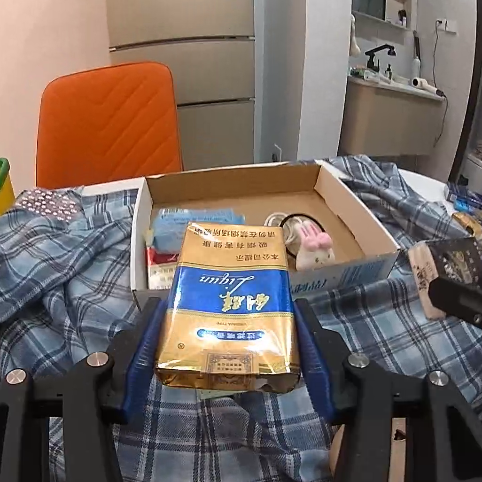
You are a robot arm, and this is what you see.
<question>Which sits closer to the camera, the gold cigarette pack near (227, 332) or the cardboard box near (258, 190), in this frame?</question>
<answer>gold cigarette pack</answer>
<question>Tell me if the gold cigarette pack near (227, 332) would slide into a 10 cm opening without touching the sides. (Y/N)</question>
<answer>Y</answer>
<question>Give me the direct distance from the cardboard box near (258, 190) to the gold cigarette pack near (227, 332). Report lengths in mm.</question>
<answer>290</answer>
